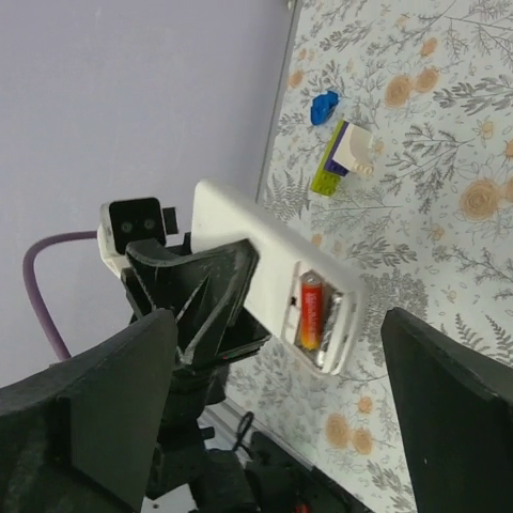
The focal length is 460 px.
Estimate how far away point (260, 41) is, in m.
0.804
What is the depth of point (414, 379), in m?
0.116
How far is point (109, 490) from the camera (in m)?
0.094
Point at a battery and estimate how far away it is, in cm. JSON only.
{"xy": [312, 283], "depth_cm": 20.4}
